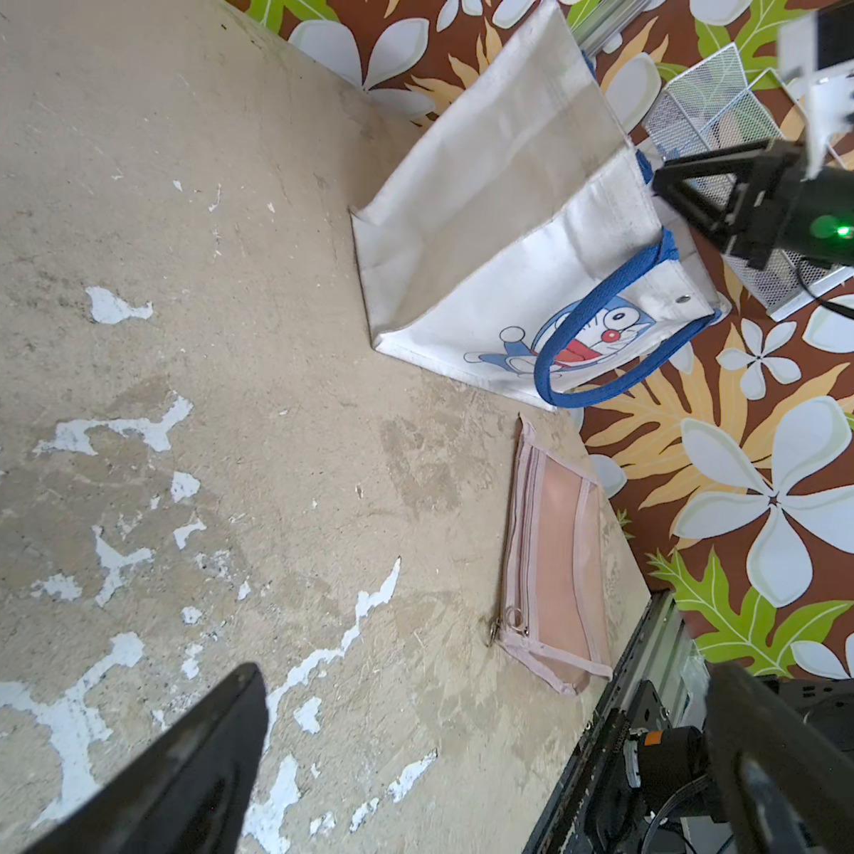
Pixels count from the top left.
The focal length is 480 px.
In image terms, the vertical direction the canvas bag at (526, 282) must move to reach the pink pouch is down.
The gripper lines up with the pink pouch by moving to the right.
To line up with the gripper, the canvas bag at (526, 282) must be moved to the left in this image.
